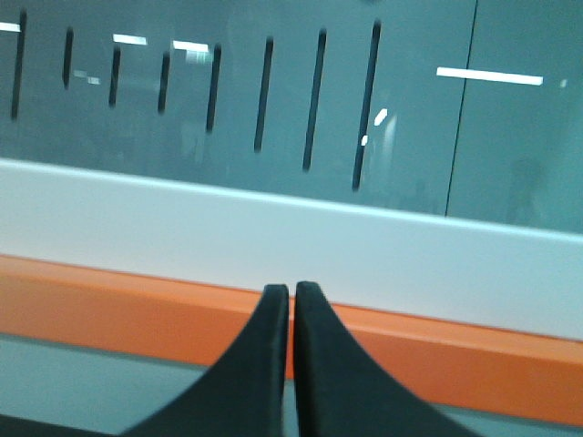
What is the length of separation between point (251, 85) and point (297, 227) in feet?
2.310

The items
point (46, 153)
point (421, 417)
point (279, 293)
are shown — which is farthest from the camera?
point (46, 153)

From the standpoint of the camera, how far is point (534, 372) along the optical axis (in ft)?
0.596

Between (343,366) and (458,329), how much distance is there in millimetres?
137

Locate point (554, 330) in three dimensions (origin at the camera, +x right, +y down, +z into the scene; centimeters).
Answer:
(11.3, 5.5, 19.9)

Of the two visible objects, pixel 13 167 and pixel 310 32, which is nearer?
pixel 13 167

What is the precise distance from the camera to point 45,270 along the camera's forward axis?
0.672 feet

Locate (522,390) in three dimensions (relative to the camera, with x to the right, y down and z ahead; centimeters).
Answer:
(9.0, 7.4, 18.3)

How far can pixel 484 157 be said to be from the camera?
833 mm

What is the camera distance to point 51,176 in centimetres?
21.6

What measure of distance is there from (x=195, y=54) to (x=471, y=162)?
0.556 meters

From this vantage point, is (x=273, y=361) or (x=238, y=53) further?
(x=238, y=53)

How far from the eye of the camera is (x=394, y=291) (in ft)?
0.668

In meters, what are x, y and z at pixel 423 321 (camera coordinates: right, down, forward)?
(0.056, 0.051, 0.200)

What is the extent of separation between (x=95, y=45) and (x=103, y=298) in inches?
32.43

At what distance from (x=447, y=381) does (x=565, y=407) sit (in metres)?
0.048

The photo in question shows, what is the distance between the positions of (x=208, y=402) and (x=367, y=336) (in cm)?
12.9

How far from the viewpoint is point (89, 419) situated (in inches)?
8.27

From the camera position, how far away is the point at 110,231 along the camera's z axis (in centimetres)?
21.3

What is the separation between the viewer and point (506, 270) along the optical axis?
0.198 metres

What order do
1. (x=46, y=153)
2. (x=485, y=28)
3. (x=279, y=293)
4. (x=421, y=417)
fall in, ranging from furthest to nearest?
(x=46, y=153)
(x=485, y=28)
(x=279, y=293)
(x=421, y=417)

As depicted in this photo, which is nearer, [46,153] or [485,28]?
[485,28]

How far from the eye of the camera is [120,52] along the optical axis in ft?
2.845
